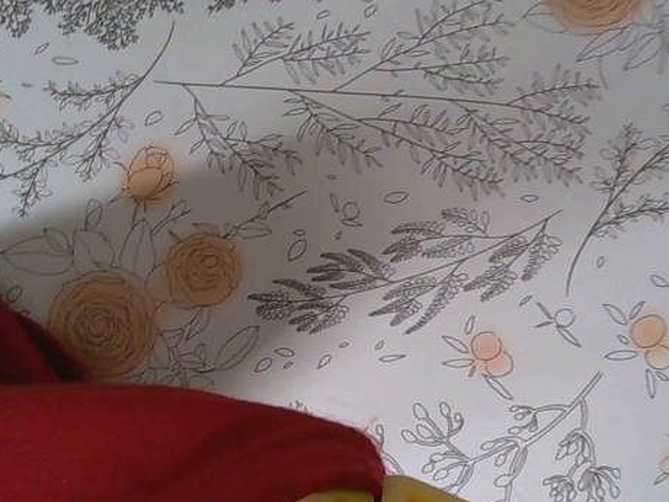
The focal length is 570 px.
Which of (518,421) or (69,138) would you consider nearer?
(518,421)

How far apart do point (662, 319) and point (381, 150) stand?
116 mm

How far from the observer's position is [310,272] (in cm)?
20.1

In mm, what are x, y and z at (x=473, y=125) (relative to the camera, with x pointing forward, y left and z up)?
(202, -50, 44)

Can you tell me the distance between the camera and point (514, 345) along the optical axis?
194mm

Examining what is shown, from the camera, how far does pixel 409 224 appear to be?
20.1cm

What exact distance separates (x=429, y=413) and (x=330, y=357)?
40 mm

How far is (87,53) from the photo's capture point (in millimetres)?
214

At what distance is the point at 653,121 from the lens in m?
0.198

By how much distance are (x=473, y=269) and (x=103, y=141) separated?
140mm

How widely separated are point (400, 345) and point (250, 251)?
6.2cm

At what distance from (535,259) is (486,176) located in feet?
0.112

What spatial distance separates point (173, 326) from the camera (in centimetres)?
20.3

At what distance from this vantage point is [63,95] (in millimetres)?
213

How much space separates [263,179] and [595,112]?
12.0 cm

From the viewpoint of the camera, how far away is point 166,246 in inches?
8.10

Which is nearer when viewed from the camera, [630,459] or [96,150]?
[630,459]

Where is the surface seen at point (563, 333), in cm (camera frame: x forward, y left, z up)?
(19.3, -8.0, -2.9)

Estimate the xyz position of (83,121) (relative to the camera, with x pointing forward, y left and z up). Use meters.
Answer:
(0.212, 0.090, 0.046)

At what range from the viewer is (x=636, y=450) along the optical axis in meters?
0.187
